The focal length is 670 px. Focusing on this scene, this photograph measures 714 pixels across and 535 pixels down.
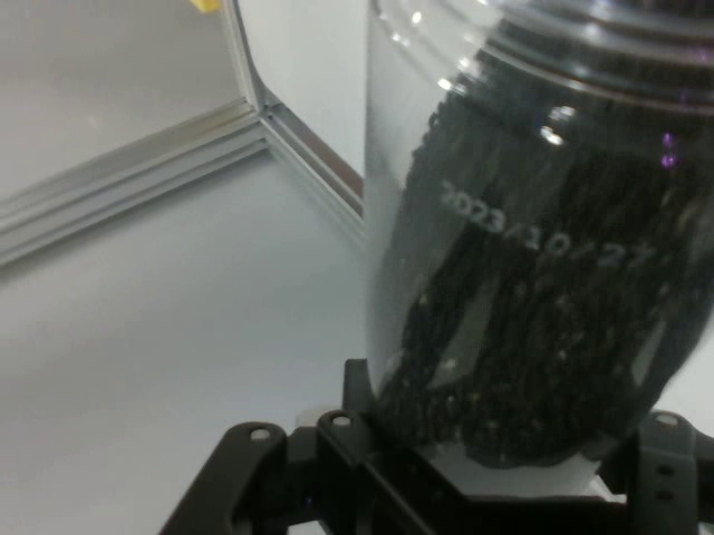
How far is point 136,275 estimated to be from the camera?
828 millimetres

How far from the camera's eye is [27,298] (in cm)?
80.9

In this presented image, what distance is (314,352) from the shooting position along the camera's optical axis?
73.9 centimetres

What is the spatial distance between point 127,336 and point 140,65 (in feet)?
1.683

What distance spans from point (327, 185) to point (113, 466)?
0.407 m

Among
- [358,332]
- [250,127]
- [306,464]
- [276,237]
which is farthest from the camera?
[250,127]

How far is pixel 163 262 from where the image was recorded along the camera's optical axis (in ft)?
2.766

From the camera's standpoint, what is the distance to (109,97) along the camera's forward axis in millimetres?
1036

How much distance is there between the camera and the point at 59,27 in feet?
3.601

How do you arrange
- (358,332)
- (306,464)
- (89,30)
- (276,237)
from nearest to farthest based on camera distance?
1. (306,464)
2. (358,332)
3. (276,237)
4. (89,30)

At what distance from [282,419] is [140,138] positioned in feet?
1.528

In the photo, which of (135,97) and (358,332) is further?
(135,97)

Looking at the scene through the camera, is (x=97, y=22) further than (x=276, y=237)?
Yes

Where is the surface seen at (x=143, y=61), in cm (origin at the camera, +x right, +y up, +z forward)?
(-34.0, 32.7, 108.2)

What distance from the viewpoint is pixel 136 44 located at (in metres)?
1.100

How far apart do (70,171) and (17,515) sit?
43.6cm

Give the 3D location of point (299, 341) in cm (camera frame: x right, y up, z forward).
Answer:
(-6.5, -8.4, 75.1)

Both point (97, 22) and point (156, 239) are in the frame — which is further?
point (97, 22)

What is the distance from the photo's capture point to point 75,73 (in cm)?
105.1

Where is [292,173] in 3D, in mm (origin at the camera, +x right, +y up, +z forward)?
(-90, 130, 939)

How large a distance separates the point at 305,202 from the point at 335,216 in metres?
0.072

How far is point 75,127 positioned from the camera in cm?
99.5

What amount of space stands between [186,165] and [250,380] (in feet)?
1.169
